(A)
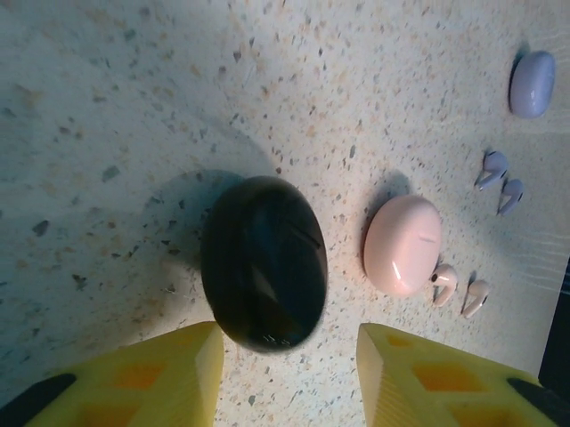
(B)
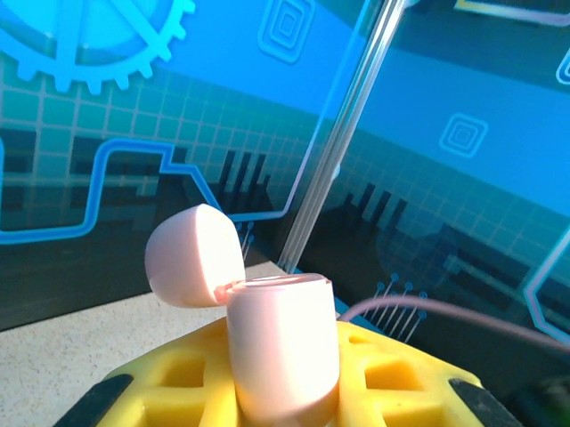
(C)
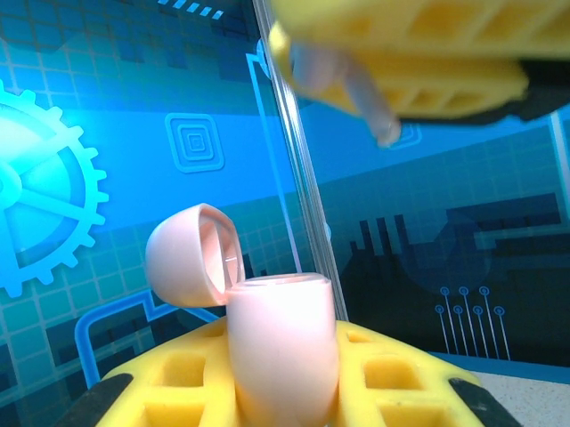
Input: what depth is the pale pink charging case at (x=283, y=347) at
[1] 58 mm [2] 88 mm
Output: 1
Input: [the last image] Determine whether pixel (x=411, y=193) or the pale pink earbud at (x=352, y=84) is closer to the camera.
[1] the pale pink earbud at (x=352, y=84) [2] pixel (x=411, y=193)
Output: 1
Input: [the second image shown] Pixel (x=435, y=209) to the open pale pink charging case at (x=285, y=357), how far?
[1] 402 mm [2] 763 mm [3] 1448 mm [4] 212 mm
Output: 2
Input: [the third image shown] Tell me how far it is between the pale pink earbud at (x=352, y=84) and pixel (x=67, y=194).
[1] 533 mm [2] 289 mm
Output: 1
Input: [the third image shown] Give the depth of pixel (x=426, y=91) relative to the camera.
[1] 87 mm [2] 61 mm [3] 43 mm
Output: 1
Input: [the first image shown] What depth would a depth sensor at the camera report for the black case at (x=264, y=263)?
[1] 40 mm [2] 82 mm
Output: 2
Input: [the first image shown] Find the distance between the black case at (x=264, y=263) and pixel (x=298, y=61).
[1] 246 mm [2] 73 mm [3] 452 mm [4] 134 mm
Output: 2
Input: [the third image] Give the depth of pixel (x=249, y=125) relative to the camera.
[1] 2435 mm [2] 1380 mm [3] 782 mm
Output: 3
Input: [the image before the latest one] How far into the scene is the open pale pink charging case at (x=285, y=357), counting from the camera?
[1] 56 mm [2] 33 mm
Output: 1
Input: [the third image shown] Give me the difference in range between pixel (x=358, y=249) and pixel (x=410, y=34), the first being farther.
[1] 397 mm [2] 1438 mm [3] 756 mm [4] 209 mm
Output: 3
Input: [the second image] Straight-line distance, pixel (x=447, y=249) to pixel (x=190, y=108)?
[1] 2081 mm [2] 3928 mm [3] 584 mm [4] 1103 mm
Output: 3
